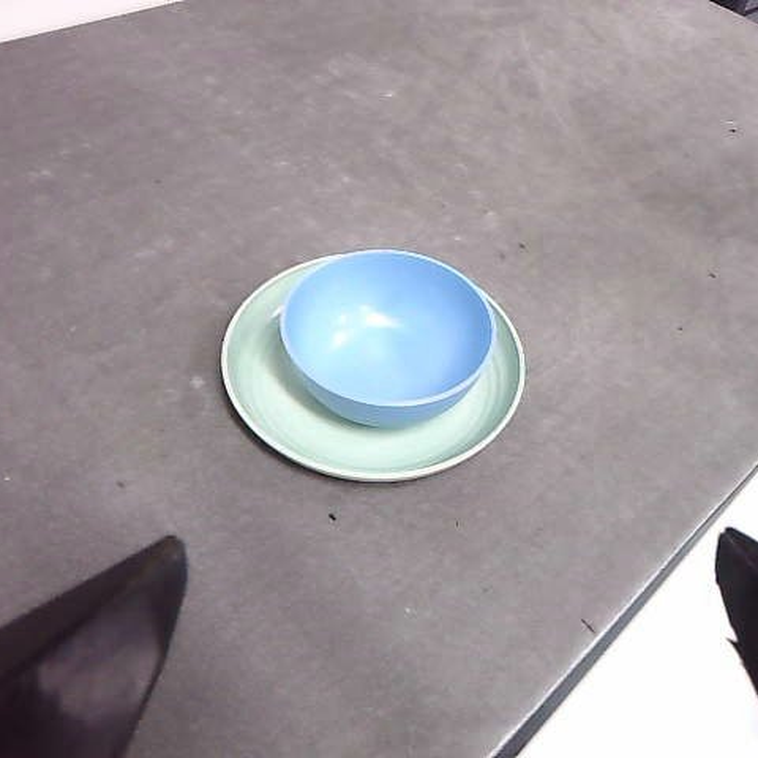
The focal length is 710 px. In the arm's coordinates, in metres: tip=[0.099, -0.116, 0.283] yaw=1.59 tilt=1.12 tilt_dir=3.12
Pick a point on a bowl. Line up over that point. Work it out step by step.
Bowl: at (387, 333)
Going straight down, the gripper lands: below the picture
Error right in the picture ≈ -0.027 m
Error up in the picture ≈ 0.312 m
Picture right, in the arm's axes = (cos(yaw), sin(yaw)) = (cos(1.59), sin(1.59)) = (-0.019, 1.000)
Picture up, in the arm's axes = (-sin(yaw), cos(yaw)) = (-1.000, -0.019)
Move = error right × picture right + error up × picture up = -0.027 × (-0.019, 1.000) + 0.312 × (-1.000, -0.019) = (-0.311, -0.033) m
Goal = tip + move = (0.099, -0.116) + (-0.311, -0.033) = (-0.212, -0.149) m
Length of the move = √((-0.311)² + (-0.033)²) = 0.313 m
Lined up before moving (within 0.02 m)? 0.313 ≥ 0.02, so no
